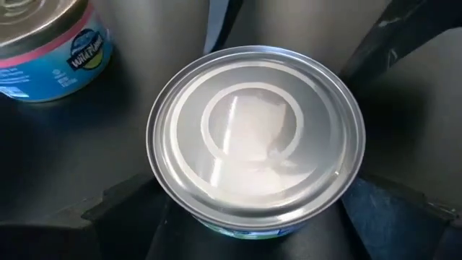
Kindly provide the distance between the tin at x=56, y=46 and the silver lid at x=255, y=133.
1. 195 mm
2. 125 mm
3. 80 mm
2
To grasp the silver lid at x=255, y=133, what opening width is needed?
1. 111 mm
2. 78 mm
2
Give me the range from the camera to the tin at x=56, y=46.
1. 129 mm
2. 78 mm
1
